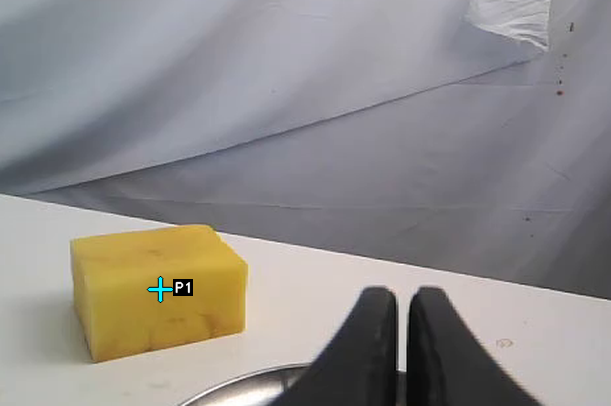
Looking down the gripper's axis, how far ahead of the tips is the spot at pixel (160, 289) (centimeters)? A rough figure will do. 35 cm
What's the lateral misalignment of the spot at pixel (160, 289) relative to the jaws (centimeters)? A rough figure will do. 18 cm left
